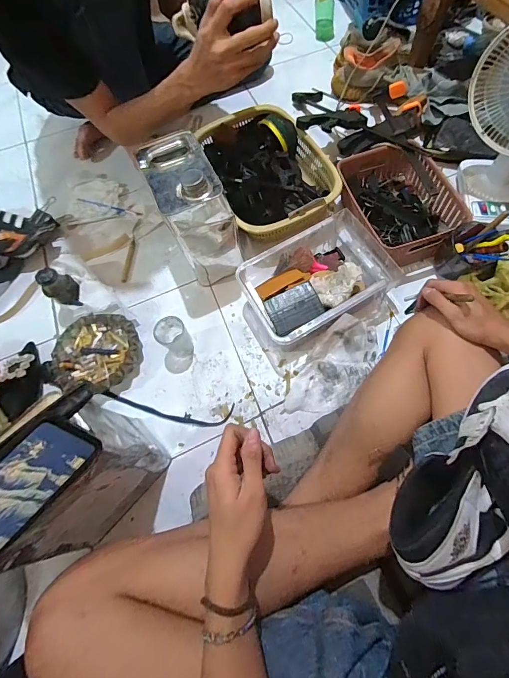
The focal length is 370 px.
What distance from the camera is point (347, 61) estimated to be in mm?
812

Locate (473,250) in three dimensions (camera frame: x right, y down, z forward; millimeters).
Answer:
(394, -160, 604)

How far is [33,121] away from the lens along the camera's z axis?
1015 mm

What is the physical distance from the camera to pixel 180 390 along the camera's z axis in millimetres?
704

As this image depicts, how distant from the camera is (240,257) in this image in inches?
28.60

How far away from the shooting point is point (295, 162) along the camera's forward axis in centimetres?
78.3

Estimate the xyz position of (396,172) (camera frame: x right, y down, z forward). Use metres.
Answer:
(0.322, -0.381, 0.759)

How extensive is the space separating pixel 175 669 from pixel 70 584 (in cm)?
13.2

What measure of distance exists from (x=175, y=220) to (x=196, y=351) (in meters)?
0.256

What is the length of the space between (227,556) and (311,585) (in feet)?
0.468

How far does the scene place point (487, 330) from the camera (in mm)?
470

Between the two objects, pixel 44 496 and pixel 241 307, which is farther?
pixel 241 307

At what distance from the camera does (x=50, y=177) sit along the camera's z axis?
3.001 ft

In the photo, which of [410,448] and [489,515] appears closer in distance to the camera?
[489,515]

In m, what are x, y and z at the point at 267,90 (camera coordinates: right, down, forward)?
(0.036, -0.700, 0.937)

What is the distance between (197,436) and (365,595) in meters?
0.326

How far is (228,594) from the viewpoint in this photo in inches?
15.47

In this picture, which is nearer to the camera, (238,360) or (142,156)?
(142,156)

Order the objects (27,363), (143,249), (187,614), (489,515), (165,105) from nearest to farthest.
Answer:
(489,515) → (187,614) → (165,105) → (27,363) → (143,249)

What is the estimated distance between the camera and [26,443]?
0.393 metres

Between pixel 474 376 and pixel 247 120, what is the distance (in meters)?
0.716

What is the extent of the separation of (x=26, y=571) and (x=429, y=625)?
0.553 metres

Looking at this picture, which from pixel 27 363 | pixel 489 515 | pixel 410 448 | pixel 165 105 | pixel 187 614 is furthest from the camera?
pixel 27 363
